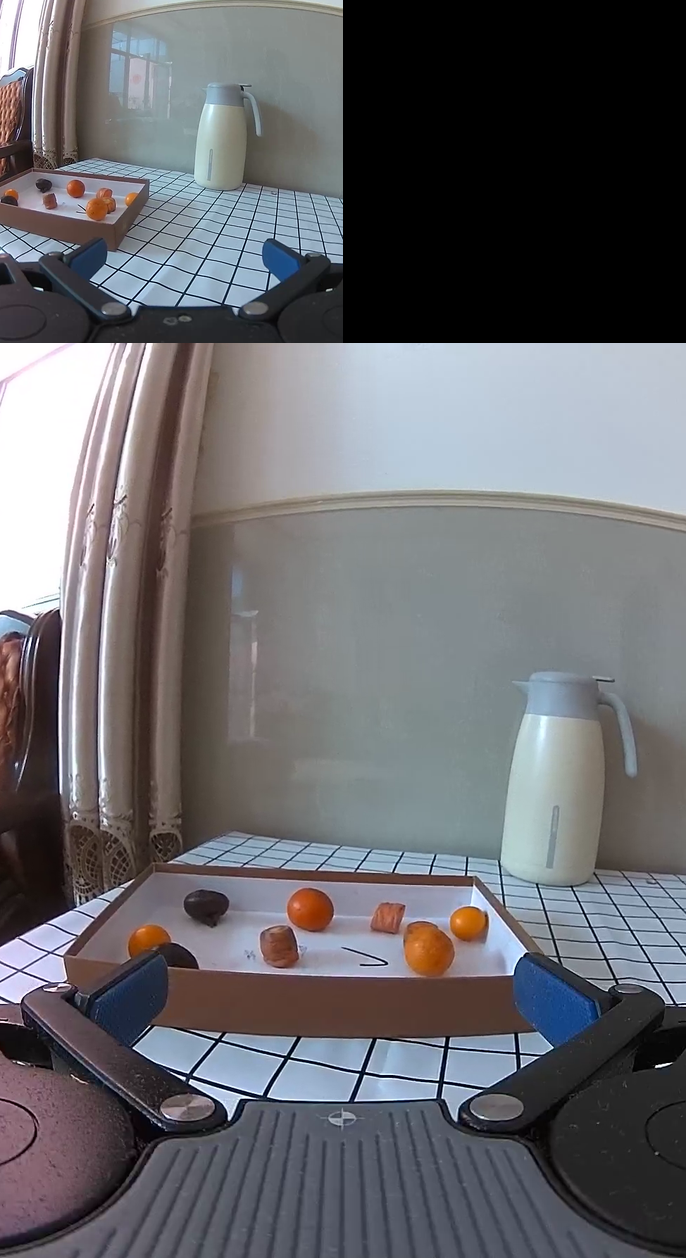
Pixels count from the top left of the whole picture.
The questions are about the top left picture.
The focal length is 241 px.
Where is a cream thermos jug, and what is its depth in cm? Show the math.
Pixel: (220, 138)
Endpoints: (221, 190), (236, 84)
Apparent span = √((236 - 221)² + (190 - 84)²) = 107 px
Physical span ≈ 27.5 cm
Distance = focal length · physical span / apparent span = 241 · 27.5 / 107 = 61.9 cm
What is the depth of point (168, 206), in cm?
51.5
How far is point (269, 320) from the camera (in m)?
0.053
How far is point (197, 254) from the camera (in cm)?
35.0
